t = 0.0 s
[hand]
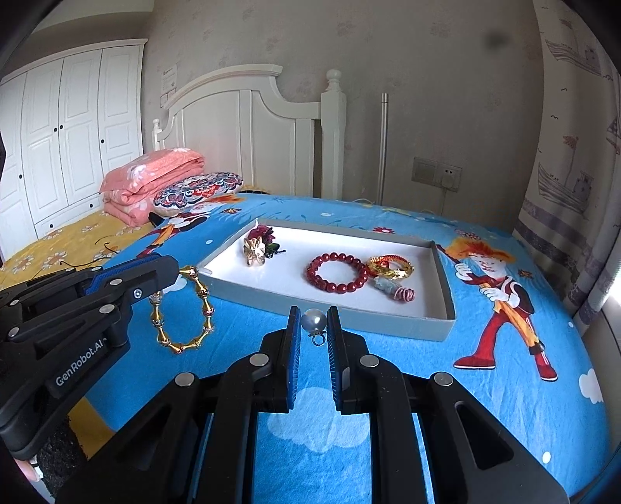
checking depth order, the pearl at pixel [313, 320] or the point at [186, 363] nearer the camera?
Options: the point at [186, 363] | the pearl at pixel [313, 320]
the pearl at pixel [313, 320]
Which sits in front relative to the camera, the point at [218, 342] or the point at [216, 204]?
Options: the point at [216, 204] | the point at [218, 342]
the point at [218, 342]
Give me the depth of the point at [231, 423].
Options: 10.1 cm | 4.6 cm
4.6 cm
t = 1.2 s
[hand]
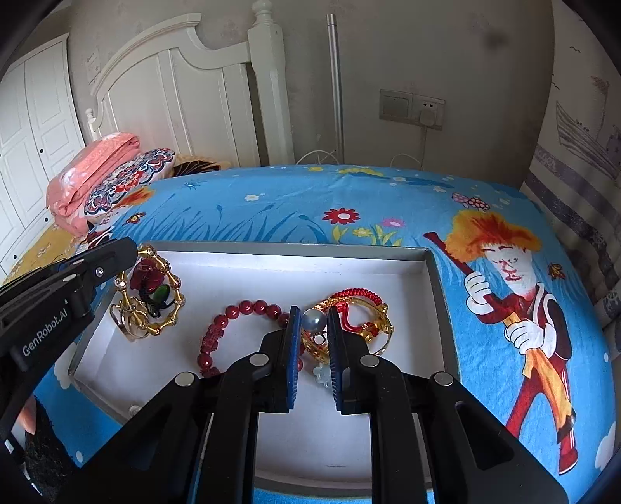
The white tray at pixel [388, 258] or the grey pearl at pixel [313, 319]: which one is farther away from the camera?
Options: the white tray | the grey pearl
the white tray
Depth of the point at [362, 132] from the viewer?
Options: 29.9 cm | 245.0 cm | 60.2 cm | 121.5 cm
60.2 cm
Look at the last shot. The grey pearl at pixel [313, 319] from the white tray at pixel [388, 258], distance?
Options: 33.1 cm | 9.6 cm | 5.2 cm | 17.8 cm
9.6 cm
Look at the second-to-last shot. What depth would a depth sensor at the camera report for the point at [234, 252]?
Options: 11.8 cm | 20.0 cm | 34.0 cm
34.0 cm
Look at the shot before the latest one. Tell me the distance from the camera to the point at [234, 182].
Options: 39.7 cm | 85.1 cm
85.1 cm
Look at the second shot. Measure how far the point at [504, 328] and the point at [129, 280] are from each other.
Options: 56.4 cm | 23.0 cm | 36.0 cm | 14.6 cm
36.0 cm
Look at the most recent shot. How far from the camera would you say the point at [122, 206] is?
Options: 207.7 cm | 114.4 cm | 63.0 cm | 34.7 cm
34.7 cm
